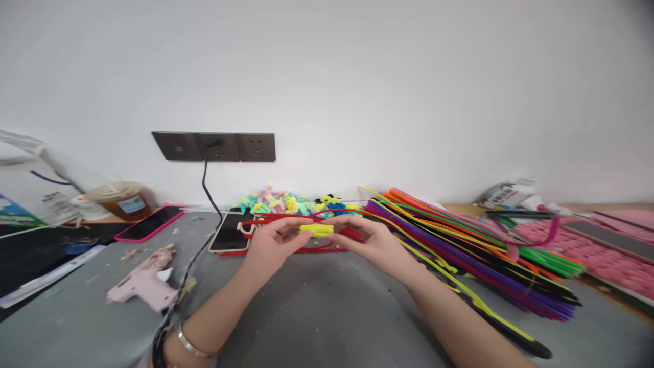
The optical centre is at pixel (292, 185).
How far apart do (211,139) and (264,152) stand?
0.376 feet

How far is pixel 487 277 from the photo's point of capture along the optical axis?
0.244 metres

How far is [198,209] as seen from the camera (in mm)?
455

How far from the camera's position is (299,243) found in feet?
0.711

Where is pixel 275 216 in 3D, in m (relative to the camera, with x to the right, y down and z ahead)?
(-0.042, 0.105, 0.401)

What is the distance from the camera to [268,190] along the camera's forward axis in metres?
0.434

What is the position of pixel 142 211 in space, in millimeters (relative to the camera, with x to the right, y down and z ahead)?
(-415, 99, 440)

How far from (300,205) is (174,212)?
1.389 ft

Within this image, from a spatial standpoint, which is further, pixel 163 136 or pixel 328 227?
pixel 163 136

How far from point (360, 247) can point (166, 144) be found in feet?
1.461

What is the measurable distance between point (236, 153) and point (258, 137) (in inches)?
2.91

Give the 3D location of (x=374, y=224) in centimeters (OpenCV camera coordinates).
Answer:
(11.5, 7.5, 22.6)

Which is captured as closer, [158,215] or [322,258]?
[322,258]

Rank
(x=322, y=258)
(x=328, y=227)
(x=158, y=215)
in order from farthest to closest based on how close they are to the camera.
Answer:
(x=158, y=215) → (x=322, y=258) → (x=328, y=227)

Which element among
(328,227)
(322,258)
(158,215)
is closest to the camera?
(328,227)

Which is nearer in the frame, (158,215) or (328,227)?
(328,227)

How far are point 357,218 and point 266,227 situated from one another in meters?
0.134

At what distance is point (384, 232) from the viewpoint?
0.215 metres

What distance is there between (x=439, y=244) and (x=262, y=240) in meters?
0.321

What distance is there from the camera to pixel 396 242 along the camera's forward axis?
0.207m

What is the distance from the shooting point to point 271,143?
0.355m

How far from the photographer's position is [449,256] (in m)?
0.276

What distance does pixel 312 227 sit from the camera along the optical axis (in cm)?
24.0
